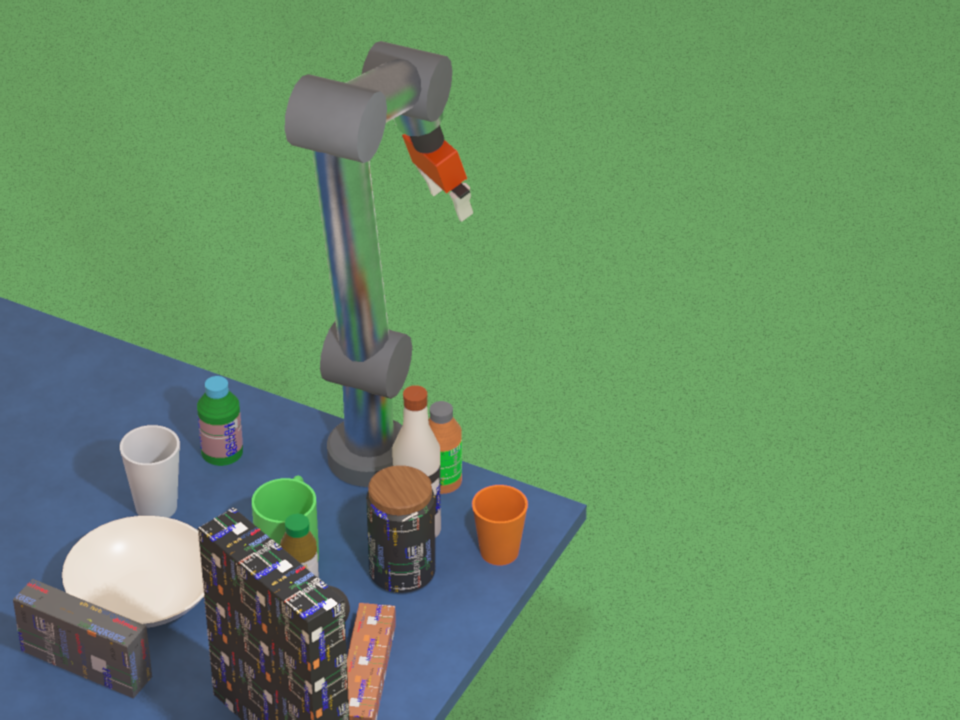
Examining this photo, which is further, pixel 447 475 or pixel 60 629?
pixel 447 475

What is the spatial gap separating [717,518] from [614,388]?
379 millimetres

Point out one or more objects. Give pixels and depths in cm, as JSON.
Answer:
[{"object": "cup", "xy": [152, 469], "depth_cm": 328.2}, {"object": "jar", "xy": [401, 529], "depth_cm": 317.6}]

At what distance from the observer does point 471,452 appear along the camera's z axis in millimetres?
4574

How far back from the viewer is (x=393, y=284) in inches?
194.39

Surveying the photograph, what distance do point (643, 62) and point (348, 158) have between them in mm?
2591

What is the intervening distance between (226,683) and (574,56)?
271.7 centimetres

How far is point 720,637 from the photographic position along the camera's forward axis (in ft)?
13.88

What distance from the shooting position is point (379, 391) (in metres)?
3.30

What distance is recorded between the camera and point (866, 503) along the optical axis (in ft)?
14.68

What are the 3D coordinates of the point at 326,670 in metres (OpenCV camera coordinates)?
(-0.173, 0.349, 2.901)

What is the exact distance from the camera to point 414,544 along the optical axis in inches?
125.90

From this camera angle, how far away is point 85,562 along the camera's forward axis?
3260 mm

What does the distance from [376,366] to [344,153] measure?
37.9cm

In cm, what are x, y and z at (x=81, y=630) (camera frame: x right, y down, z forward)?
(-47.7, 32.4, 308.6)

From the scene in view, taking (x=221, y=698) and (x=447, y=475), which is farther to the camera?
(x=447, y=475)

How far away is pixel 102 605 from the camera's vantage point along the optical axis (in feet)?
10.60

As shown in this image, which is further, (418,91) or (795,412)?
(795,412)
